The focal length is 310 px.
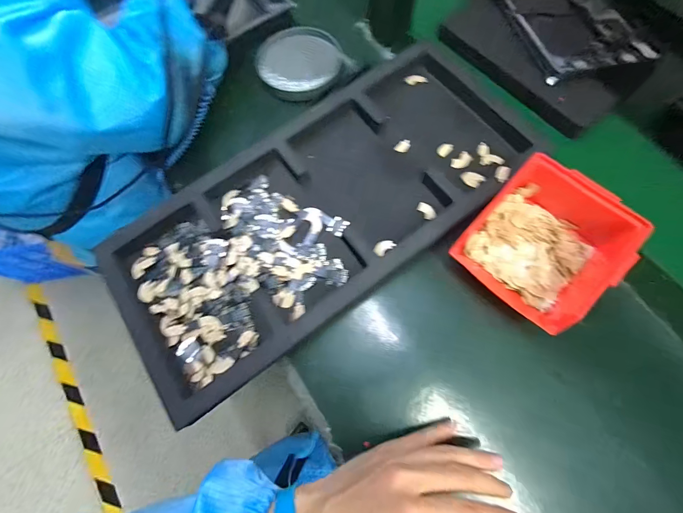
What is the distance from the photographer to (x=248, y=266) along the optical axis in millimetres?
343

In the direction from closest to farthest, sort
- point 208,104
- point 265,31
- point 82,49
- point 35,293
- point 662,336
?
point 82,49
point 662,336
point 208,104
point 265,31
point 35,293

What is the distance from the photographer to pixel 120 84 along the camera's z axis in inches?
11.97

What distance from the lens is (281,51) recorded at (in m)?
0.437

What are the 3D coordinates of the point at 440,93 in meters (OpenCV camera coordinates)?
(0.129, -0.213, 0.410)

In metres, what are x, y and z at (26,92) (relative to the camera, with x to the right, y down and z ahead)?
(-0.277, -0.144, 0.276)

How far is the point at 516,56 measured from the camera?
417 millimetres

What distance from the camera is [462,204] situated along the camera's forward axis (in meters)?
0.333

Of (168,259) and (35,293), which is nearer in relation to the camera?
(168,259)

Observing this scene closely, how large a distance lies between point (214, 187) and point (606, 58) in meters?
0.512

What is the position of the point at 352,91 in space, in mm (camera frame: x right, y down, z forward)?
(14, -210, 400)

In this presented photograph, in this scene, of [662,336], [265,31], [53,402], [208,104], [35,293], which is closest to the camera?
[662,336]

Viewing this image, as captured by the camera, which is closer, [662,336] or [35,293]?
[662,336]

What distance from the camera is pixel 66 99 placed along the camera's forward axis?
0.287 metres

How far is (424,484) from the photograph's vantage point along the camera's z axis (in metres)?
0.235

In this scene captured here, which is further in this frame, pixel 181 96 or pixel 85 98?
pixel 181 96

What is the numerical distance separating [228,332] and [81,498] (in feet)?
3.386

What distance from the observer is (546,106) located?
1.337ft

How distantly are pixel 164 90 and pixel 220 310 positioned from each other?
23.6cm

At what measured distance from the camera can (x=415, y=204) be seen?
0.364 metres

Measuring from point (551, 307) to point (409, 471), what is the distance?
216 millimetres

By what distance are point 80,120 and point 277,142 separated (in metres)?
0.190

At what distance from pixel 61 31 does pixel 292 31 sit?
27.3 centimetres
